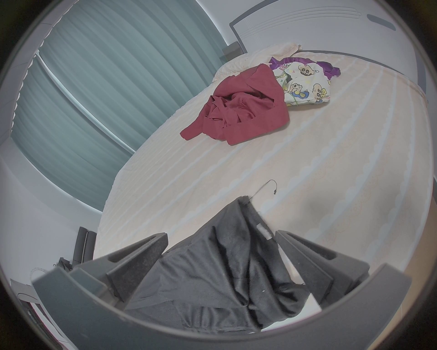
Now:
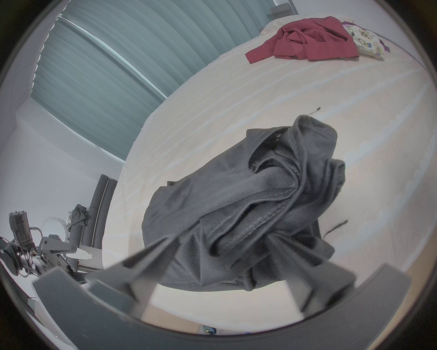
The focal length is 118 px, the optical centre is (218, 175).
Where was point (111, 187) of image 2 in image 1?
[91, 240]
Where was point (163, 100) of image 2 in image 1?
[131, 152]
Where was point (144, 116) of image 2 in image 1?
[116, 168]
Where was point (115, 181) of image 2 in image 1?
[94, 233]
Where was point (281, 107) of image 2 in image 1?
[188, 227]
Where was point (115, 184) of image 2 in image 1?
[94, 237]
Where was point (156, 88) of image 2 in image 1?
[124, 142]
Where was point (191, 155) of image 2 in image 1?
hidden
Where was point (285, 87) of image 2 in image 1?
[197, 196]
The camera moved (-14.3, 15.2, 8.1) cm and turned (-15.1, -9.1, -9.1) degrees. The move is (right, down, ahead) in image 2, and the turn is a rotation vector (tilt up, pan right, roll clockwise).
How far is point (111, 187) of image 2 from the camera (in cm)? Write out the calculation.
Match in image 1: (91, 240)
Lens distortion: too large to triangulate
Depth by eye ≈ 162.0 cm
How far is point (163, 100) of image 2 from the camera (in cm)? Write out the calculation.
Match in image 1: (131, 152)
Lens distortion: too large to triangulate
Depth by eye ≈ 131.1 cm
